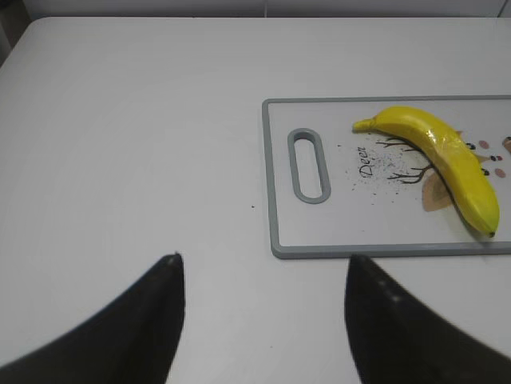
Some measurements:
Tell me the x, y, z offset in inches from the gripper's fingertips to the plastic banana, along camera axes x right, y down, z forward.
6.6, -3.8, 12.7
